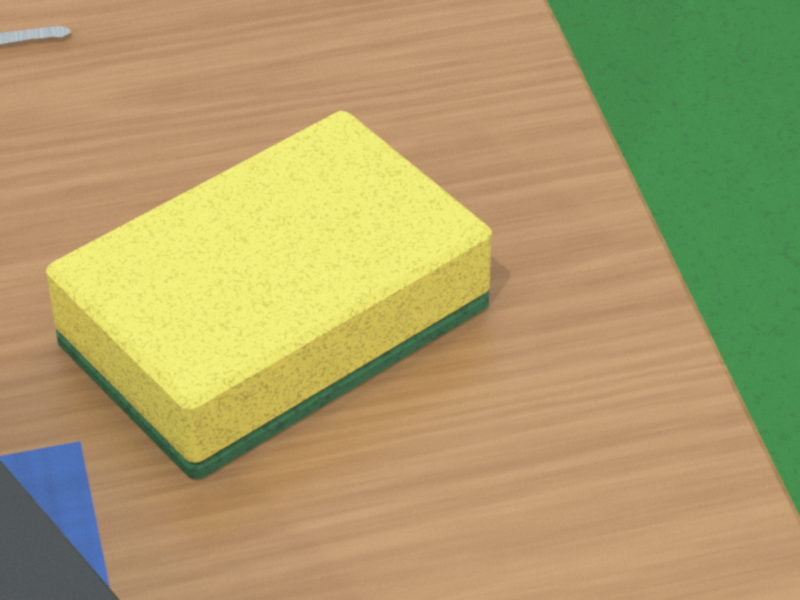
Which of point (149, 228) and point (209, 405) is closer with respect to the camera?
point (209, 405)

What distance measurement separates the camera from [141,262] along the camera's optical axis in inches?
24.81

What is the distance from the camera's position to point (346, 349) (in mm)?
625

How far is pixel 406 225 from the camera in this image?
640 millimetres

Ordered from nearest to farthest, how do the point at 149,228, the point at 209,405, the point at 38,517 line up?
1. the point at 38,517
2. the point at 209,405
3. the point at 149,228

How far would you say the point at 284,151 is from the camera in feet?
2.171

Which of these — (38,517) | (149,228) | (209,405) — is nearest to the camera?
(38,517)

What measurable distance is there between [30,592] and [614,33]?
1394 mm

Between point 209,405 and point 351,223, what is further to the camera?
point 351,223

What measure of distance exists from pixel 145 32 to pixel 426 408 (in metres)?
0.187

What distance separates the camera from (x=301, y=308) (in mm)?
618

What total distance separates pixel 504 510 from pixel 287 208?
107mm

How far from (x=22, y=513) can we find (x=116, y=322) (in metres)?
0.083

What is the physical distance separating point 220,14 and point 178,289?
0.161 meters

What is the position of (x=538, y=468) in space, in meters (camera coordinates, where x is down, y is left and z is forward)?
(0.045, -0.037, 0.619)

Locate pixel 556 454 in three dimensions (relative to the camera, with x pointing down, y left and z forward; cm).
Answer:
(4.2, -4.2, 62.3)

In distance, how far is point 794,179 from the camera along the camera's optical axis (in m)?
1.746

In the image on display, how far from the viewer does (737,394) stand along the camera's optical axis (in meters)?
0.639

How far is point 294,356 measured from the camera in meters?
0.611

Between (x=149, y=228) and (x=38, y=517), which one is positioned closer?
(x=38, y=517)

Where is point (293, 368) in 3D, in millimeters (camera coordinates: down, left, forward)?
(18, 28, 614)

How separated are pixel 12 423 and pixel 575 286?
0.542 feet

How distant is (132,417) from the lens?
62.9 cm
